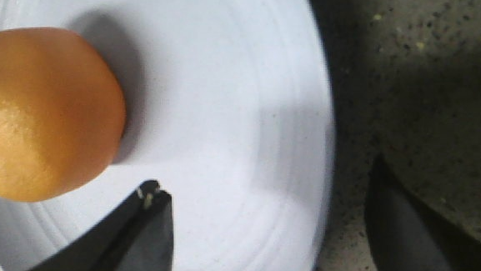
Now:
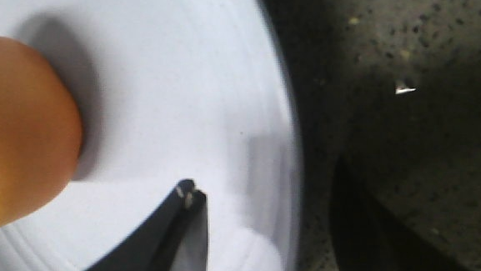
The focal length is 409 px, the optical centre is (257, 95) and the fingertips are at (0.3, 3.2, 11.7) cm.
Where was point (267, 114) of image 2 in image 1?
[299, 97]
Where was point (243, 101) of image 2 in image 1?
[278, 86]
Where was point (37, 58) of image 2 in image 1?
[89, 49]
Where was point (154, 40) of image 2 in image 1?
[199, 34]
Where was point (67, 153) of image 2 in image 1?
[110, 136]
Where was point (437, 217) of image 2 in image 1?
[444, 187]
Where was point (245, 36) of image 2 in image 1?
[282, 29]
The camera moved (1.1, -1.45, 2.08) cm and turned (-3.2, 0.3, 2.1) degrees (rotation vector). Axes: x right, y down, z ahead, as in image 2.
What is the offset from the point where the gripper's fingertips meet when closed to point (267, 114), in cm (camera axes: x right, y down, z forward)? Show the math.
In image 1: (299, 97)
Lens distortion: small
Without the rotation = (299, 97) rotated by (3.2, -0.3, -2.1) degrees = (297, 73)
Parallax in y = 73 - 114 = -41 px
Pixels from centre = 73 - 95 = -22 px
Depth = (focal length × move down - pixels from centre × move ahead) / parallax = (409 × (-1.45) - (-22) × 2.08) / (-41) = (-593.05 - (-45.76)) / (-41) = -547.29 / (-41) = 13.3 cm
Right of the camera = (x - centre x) × depth / focal length = (267 - 257) × 13.3 / 409 = 0.3 cm
Down from the camera = (y - centre y) × depth / focal length = (114 - 95) × 13.3 / 409 = 0.6 cm
Offset = (right, down, depth) - fingertips = (0.3, 0.6, 13.3) - (0.3, 3.2, 11.7) = (0.0, -2.6, 1.6) cm
Between the fingers? no
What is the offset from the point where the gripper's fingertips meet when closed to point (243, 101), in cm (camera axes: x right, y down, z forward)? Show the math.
In image 1: (278, 86)
Lens distortion: small
Without the rotation = (278, 86) rotated by (3.2, -0.3, -2.1) degrees = (275, 62)
Parallax in y = 62 - 101 = -39 px
Pixels from centre = 62 - 95 = -33 px
Depth = (focal length × move down - pixels from centre × move ahead) / parallax = (409 × (-1.45) - (-33) × 2.08) / (-39) = (-593.05 - (-68.64)) / (-39) = -524.41 / (-39) = 13.4 cm
Right of the camera = (x - centre x) × depth / focal length = (243 - 257) × 13.4 / 409 = -0.5 cm
Down from the camera = (y - centre y) × depth / focal length = (101 - 95) × 13.4 / 409 = 0.2 cm
Offset = (right, down, depth) - fingertips = (-0.5, 0.2, 13.4) - (0.3, 3.2, 11.7) = (-0.8, -3.0, 1.7) cm
Between the fingers? no
